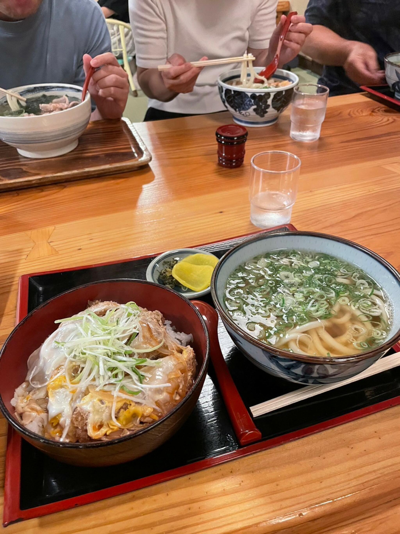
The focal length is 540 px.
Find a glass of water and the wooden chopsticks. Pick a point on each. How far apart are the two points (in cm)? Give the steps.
Glass of water: at (273, 187), depth ≈ 83.1 cm
Wooden chopsticks: at (214, 61), depth ≈ 103.4 cm
Gap across the image ≈ 28.5 cm
Depth gap = 103.4 - 83.1 = 20.3 cm
Distance = √(gap across the image² + depth gap²) = √(28.5² + 20.3²) = 35.0 cm
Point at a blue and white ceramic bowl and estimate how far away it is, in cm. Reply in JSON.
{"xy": [255, 99], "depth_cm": 101.5}
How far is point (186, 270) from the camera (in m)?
0.68
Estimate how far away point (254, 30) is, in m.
1.32
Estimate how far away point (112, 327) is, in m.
0.54
